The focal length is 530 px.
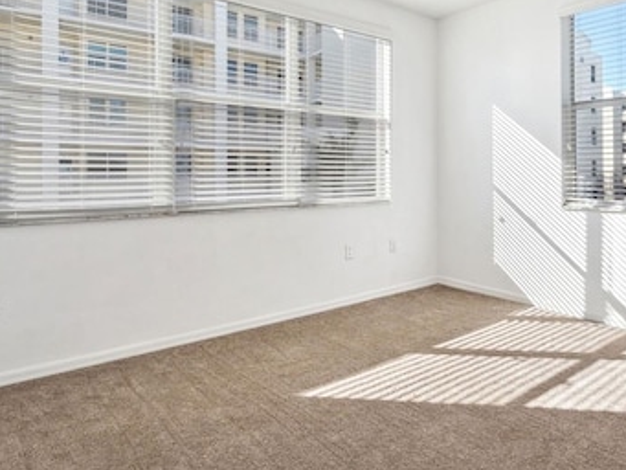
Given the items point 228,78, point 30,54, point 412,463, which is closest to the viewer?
point 412,463

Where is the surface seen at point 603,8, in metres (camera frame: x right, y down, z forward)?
(2.12, -1.65, 3.45)

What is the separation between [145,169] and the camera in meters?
3.58

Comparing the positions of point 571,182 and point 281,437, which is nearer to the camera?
point 281,437

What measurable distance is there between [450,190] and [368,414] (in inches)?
114

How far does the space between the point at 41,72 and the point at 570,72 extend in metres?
3.55

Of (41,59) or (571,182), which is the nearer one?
(41,59)

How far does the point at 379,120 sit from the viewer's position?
4.67 metres

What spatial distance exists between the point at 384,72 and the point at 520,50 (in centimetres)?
121

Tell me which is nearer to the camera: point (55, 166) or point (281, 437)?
point (281, 437)

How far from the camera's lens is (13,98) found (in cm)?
315

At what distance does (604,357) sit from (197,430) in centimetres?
229

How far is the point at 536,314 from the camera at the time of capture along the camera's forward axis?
13.2 feet

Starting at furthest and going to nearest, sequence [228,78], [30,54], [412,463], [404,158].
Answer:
[404,158] > [228,78] > [30,54] > [412,463]

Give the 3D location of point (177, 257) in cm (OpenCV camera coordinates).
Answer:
(-84, 13, 371)

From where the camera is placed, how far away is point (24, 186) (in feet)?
10.6

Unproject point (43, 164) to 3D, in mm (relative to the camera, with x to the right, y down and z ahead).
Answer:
(-1463, -415, 3260)

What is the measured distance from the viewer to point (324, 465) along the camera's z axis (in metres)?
2.16

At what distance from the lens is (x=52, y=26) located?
320 centimetres

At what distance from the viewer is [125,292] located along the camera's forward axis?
3.55m

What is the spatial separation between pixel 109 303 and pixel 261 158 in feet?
4.50

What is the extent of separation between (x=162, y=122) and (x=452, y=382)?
2398 mm

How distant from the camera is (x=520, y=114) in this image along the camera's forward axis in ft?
13.7
